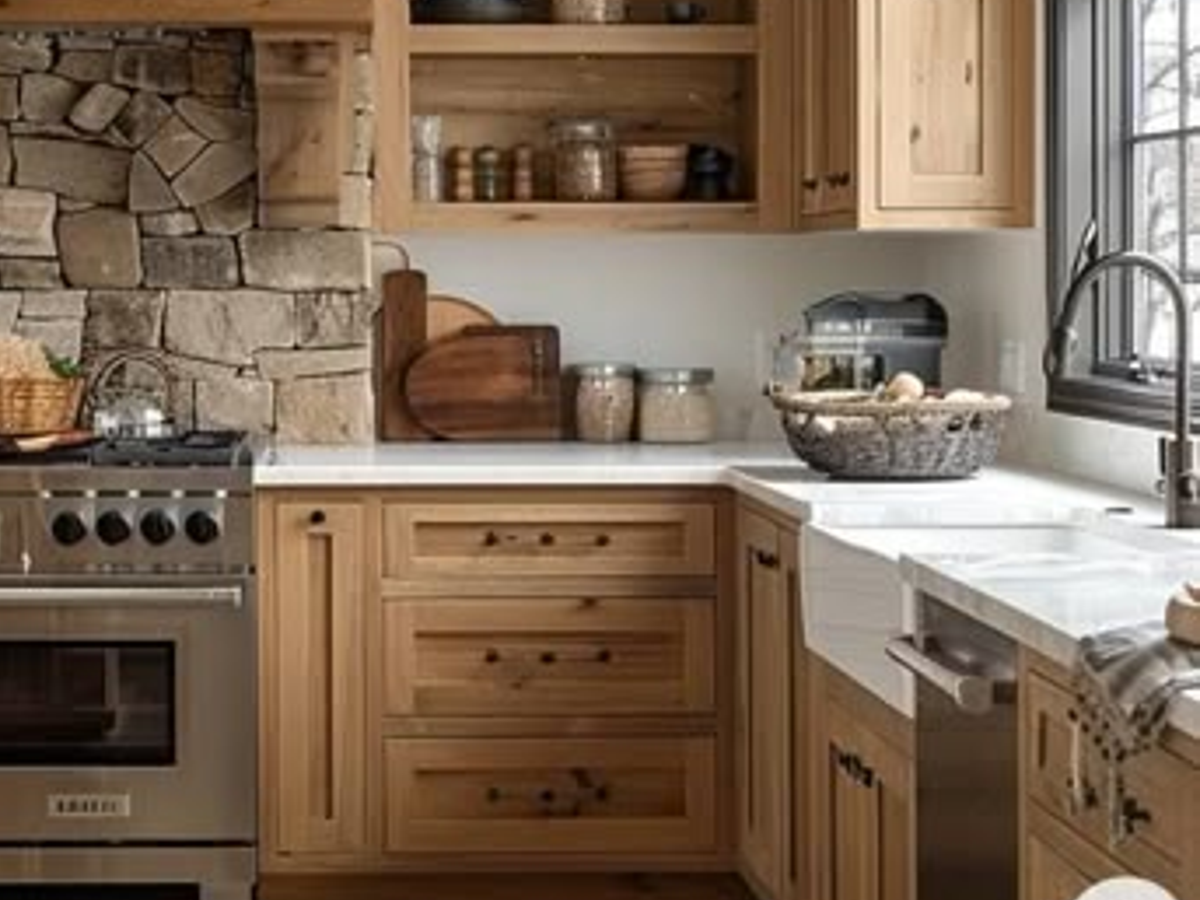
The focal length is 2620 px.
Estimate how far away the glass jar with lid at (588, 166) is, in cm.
601.6
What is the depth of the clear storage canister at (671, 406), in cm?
598.0
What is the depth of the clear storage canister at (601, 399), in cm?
600.0
